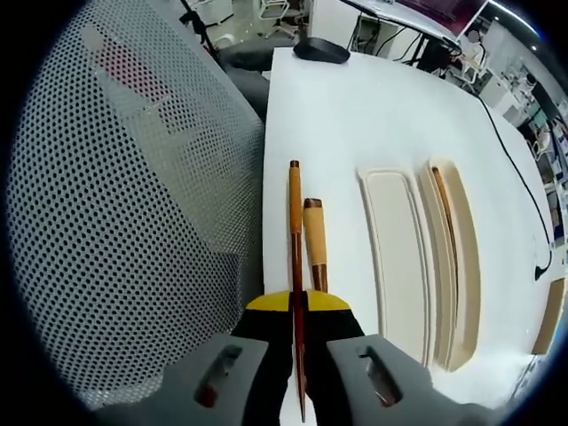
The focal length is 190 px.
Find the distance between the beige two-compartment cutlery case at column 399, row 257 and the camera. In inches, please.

5.7 inches

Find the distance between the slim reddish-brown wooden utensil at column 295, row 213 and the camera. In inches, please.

5.3 inches

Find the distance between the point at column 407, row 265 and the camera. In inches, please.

5.6 inches

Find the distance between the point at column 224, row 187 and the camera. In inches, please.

5.4 inches

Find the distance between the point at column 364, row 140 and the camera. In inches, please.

7.4 inches

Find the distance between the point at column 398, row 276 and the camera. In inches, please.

5.5 inches

